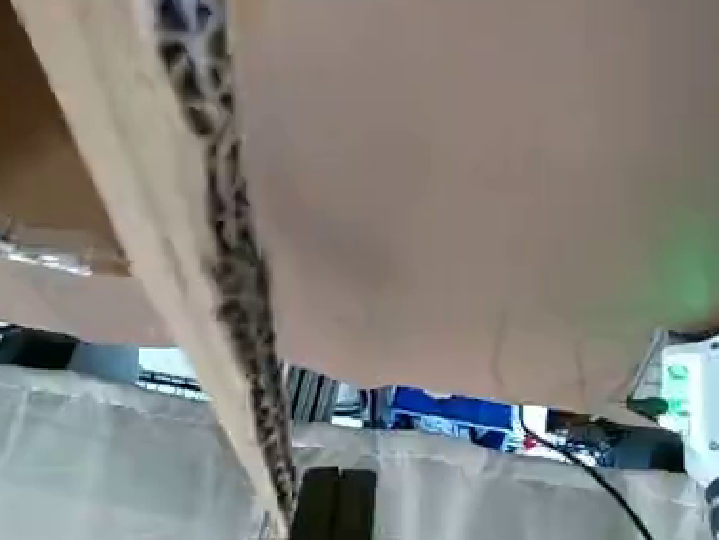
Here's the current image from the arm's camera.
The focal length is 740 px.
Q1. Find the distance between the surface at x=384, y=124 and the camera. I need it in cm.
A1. Close to 46.6 cm.

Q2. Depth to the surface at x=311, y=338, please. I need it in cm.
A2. The surface at x=311, y=338 sits about 76.1 cm away.

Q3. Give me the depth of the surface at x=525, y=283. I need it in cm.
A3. The camera is 58.5 cm from the surface at x=525, y=283.

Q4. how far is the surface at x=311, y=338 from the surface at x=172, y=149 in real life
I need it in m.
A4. It comes to 0.656 m.

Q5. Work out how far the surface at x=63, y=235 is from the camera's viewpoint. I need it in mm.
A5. Around 244 mm.

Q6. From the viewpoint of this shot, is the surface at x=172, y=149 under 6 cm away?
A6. no

